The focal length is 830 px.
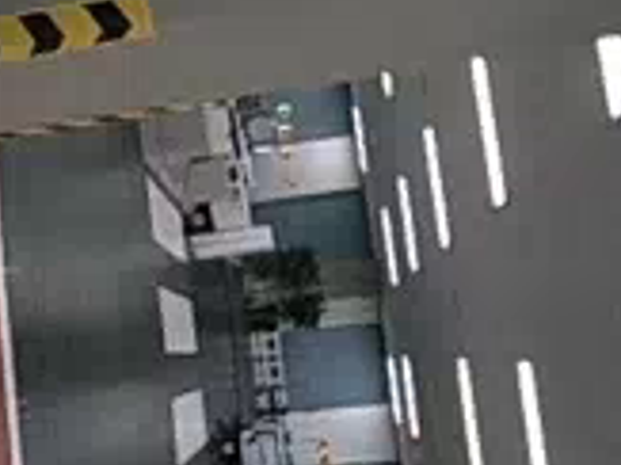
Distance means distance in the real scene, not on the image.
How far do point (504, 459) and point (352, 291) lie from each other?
3325 mm

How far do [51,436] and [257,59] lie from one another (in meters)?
1.994

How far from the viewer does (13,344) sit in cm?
327.4

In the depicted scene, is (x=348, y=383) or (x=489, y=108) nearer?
(x=489, y=108)

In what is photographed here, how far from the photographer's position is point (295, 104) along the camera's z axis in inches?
408.85

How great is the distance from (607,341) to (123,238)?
3.050m

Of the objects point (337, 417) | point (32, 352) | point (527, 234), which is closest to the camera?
point (32, 352)

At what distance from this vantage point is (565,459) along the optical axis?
5.757 meters

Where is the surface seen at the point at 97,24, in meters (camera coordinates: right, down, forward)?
(-0.580, -0.563, 2.203)

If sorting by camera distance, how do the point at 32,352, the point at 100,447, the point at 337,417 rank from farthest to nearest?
1. the point at 337,417
2. the point at 100,447
3. the point at 32,352

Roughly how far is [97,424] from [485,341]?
4.356 metres

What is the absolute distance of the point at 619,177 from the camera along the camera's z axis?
442.8 cm

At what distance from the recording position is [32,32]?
2.197 m

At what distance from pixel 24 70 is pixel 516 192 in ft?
14.697

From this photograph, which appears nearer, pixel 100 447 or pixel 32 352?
pixel 32 352

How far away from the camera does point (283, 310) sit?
1030.0cm

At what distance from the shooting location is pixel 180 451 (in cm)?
664.1

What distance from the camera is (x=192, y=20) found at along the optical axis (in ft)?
7.378

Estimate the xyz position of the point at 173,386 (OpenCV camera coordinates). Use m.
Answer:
(-1.152, 1.288, 6.775)

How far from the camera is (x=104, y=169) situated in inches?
214.44

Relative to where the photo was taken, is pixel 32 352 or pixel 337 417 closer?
pixel 32 352

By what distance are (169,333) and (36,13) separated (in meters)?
5.050

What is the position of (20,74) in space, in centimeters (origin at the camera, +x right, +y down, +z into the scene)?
(-86.7, -47.8, 239.2)
